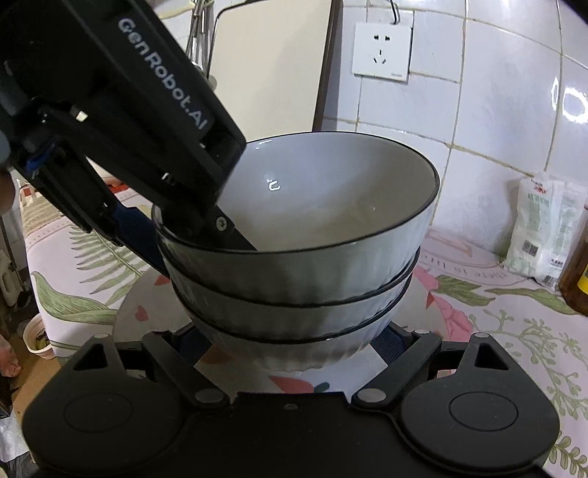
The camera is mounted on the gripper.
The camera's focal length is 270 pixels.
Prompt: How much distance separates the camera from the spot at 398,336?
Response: 99 mm

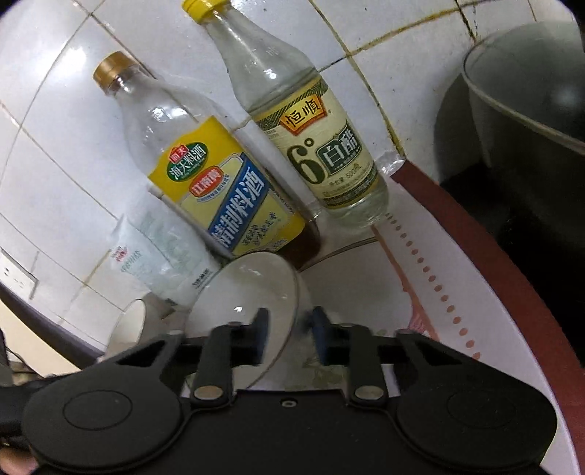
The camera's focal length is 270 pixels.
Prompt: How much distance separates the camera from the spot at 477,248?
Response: 159 mm

